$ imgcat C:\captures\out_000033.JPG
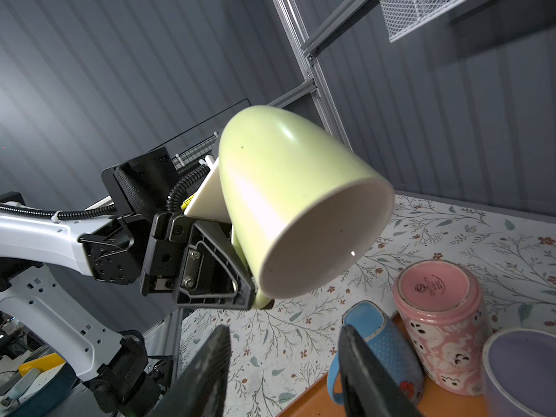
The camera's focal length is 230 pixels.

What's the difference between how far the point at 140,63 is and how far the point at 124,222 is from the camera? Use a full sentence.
The depth gap between the point at 124,222 and the farther point at 140,63 is 14.2 inches.
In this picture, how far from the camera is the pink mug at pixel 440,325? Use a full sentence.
The picture puts the pink mug at pixel 440,325 at a depth of 8.9 inches.
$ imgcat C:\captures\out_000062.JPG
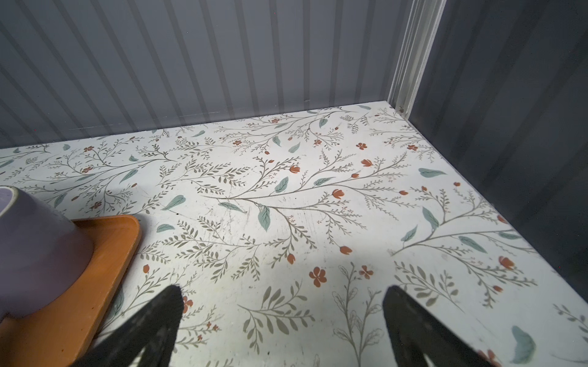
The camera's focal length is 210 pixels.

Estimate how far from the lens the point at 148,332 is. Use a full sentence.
The camera is separated from the point at 148,332 by 2.8 inches.
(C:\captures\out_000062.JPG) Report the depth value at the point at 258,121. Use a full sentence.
The z-distance from the camera to the point at 258,121 is 16.4 inches.
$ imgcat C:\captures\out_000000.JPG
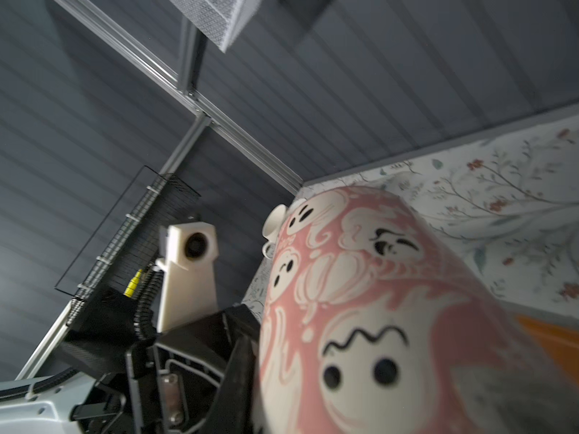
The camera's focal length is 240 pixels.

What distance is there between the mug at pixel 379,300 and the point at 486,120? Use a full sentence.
Measured point to point, the mug at pixel 379,300 and the point at 486,120 are 17.9 inches apart.
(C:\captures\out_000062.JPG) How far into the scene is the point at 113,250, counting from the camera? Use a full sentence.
Relative to the camera, the point at 113,250 sits at a depth of 9.2 inches.
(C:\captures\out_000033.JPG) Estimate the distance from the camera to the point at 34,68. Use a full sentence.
The camera's distance to the point at 34,68 comes out to 22.4 inches.
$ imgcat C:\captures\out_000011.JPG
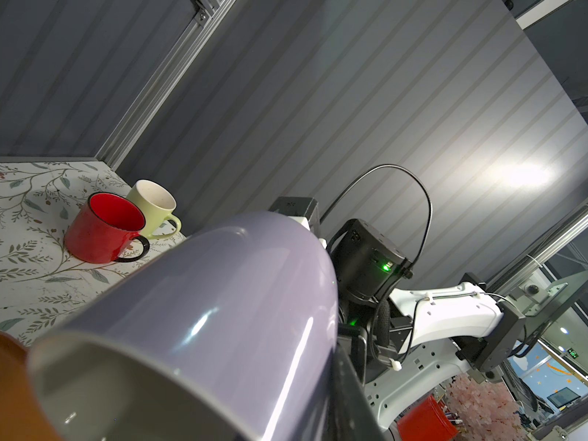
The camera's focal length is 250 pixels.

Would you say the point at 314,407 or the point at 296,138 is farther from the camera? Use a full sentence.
Of the two, the point at 314,407 and the point at 296,138, the farther is the point at 296,138.
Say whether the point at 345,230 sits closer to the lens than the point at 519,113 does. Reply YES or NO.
YES
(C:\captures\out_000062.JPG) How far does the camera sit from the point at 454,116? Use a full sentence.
The camera's distance to the point at 454,116 comes out to 13.0 inches.
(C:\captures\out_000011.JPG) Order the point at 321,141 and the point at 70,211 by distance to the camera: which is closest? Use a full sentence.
Checking the point at 321,141 against the point at 70,211, the one with less depth is the point at 70,211.
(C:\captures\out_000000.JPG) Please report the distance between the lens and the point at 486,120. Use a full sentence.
The distance between the lens and the point at 486,120 is 15.5 inches.
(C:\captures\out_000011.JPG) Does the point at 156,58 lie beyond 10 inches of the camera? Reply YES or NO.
YES
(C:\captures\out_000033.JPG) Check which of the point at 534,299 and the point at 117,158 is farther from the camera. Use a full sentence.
Comparing the point at 534,299 with the point at 117,158, the object at greater depth is the point at 117,158.
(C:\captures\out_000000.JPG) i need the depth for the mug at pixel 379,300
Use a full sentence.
The mug at pixel 379,300 lies at roughly 2.5 inches from the camera.
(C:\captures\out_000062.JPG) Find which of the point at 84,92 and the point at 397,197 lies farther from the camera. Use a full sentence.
Between the point at 84,92 and the point at 397,197, the more distant from the lens is the point at 84,92.
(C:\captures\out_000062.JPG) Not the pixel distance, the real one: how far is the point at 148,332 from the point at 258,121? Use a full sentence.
A string stretched from the point at 148,332 to the point at 258,121 would measure 14.9 inches.
